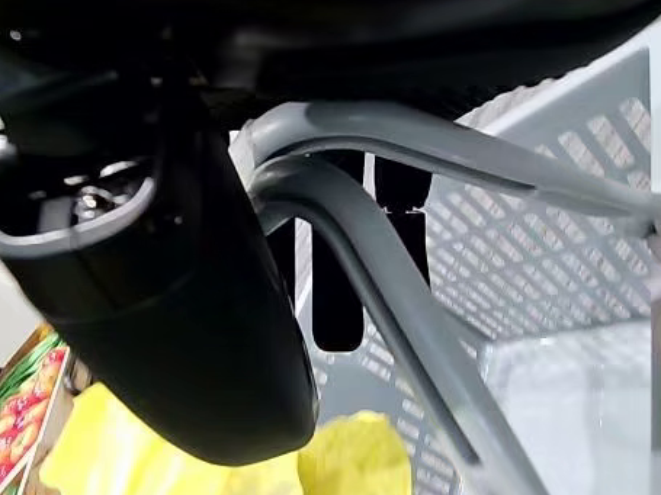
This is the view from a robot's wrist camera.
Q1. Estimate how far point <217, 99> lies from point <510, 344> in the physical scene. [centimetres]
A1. 41.6 centimetres

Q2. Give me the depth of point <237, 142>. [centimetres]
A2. 8.1 centimetres

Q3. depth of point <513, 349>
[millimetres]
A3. 415 millimetres

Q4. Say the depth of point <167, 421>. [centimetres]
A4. 8.0 centimetres

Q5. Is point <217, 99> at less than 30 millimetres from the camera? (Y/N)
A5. N

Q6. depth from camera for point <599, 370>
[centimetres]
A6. 35.7 centimetres

